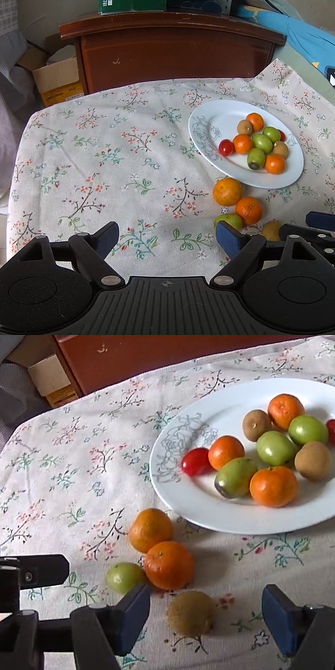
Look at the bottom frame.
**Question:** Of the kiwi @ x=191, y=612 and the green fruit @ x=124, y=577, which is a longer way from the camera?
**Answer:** green fruit

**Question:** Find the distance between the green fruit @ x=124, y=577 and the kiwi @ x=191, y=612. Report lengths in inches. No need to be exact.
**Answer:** 2

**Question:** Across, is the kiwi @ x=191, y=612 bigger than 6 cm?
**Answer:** No.

